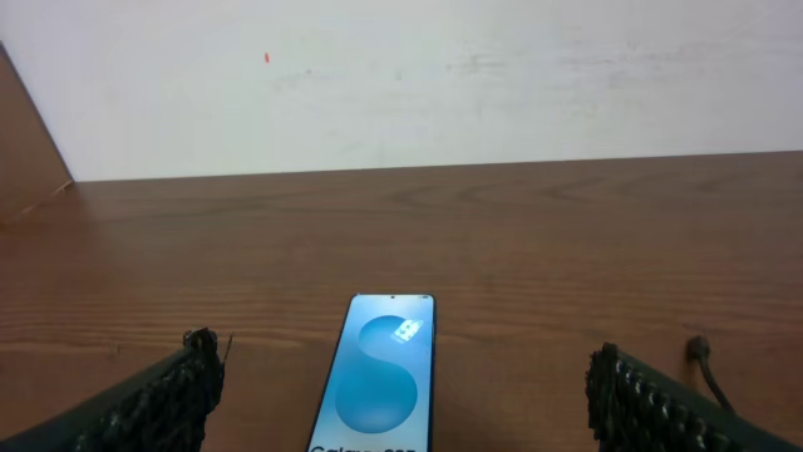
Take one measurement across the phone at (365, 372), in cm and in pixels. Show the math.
Real size ≈ 7.3 cm
Opposite edges: (329, 371), (432, 375)
Size in the image = √((432 − 329)² + (375 − 371)²) = 103 px
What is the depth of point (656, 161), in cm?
59.1
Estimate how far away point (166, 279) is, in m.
0.41
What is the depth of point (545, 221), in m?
0.46
